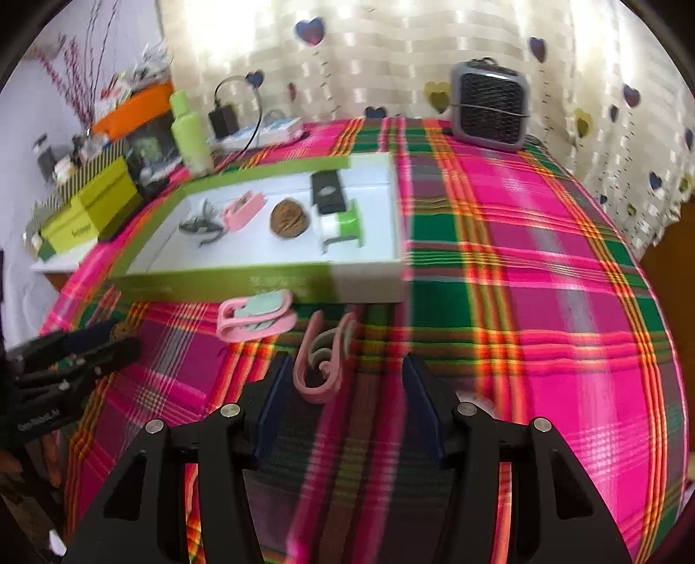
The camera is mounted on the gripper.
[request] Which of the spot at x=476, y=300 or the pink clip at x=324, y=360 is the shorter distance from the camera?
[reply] The pink clip at x=324, y=360
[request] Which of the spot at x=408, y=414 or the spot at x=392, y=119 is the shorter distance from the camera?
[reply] The spot at x=408, y=414
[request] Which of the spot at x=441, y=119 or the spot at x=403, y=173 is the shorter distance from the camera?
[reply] The spot at x=403, y=173
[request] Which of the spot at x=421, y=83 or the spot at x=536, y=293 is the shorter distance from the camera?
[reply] The spot at x=536, y=293
